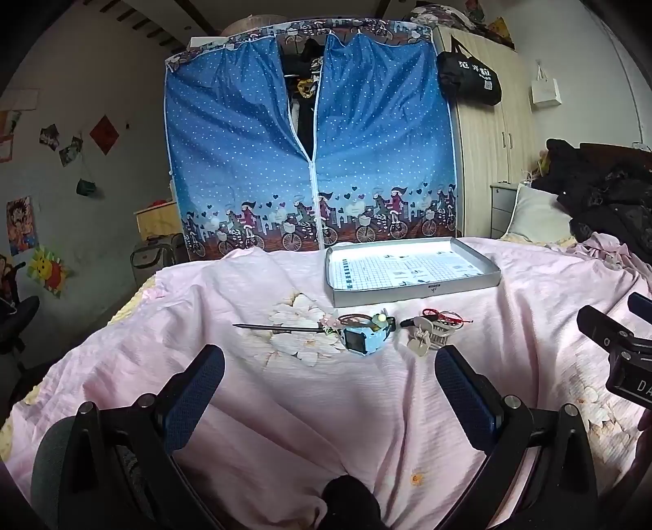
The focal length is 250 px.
shallower of the spot at pixel [462, 197] and the spot at pixel [379, 323] ... The spot at pixel [379, 323]
range to the spot at pixel [179, 258] ... 1284 millimeters
less depth (the spot at pixel [234, 129] vs the spot at pixel [362, 345]) ... The spot at pixel [362, 345]
the spot at pixel [355, 329] to the spot at pixel [443, 432] straight line ... 182 millimeters
the spot at pixel [443, 432] z distance from camera ... 172 millimeters
